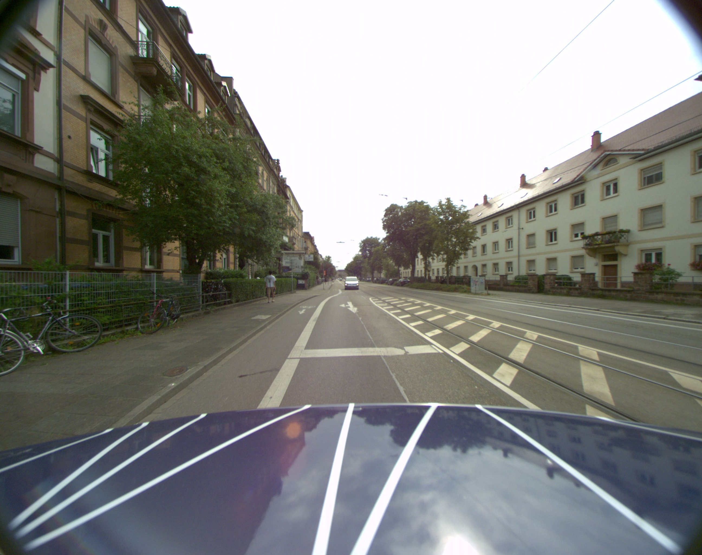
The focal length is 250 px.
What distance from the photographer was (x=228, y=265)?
22137 millimetres

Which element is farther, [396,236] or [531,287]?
[396,236]

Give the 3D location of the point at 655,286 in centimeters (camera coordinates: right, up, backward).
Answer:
(1880, -37, -1530)

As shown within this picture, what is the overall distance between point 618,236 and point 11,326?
3093 centimetres

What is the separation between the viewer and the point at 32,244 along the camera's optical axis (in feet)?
25.1

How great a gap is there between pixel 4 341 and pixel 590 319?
15.8m

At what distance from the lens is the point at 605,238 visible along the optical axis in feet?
67.8

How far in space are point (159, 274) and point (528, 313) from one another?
18657 mm

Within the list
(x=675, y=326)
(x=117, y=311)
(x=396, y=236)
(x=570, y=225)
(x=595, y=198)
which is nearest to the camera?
(x=117, y=311)

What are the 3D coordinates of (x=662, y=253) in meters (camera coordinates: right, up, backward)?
(21.37, 1.82, -17.00)

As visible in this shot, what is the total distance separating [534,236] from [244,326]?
1274 inches

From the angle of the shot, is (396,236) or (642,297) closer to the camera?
(642,297)

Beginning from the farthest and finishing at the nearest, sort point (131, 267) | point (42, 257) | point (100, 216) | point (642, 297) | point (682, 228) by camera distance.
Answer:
1. point (682, 228)
2. point (642, 297)
3. point (131, 267)
4. point (100, 216)
5. point (42, 257)

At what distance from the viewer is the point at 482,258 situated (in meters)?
38.0

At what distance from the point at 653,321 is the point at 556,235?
19.7 meters

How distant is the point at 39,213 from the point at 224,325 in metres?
6.83

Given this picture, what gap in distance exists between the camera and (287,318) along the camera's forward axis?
988 cm

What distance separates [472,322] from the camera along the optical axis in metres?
9.10

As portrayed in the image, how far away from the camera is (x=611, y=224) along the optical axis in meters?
20.3

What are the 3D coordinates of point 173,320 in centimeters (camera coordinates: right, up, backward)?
(-518, -115, -713)

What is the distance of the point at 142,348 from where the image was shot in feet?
17.9

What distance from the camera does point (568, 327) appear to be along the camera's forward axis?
8130 mm
